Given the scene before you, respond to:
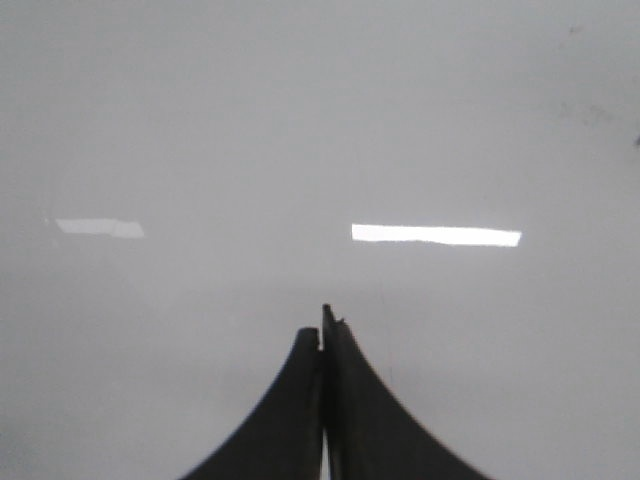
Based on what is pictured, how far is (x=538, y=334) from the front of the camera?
35.1cm

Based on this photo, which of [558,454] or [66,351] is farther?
[66,351]

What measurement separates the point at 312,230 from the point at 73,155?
0.696 ft

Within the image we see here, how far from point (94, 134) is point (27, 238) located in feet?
0.34

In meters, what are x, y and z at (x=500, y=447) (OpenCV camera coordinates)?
(0.129, 0.154, 0.350)

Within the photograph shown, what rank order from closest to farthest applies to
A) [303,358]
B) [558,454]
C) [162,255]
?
[303,358], [558,454], [162,255]

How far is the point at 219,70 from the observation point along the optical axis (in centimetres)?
39.8

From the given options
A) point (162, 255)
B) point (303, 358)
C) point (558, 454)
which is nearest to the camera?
point (303, 358)

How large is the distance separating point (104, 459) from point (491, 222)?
34.7 centimetres

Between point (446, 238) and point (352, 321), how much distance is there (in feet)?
0.30

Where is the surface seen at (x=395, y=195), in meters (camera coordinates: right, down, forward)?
(0.059, -0.025, 0.372)

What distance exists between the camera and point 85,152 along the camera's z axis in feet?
1.35

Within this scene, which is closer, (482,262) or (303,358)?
(303,358)

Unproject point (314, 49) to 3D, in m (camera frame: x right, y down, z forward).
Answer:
(-0.002, -0.140, 0.387)

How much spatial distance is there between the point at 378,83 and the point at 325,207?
0.342 ft

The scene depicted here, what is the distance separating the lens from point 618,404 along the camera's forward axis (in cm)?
34.2

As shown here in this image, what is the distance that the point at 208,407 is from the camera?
1.249 feet

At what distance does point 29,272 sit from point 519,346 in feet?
1.27

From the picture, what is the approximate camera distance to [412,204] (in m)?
0.37

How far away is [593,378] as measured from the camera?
345 mm

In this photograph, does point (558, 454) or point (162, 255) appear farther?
point (162, 255)

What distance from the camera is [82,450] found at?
390 mm

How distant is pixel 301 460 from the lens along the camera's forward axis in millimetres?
67
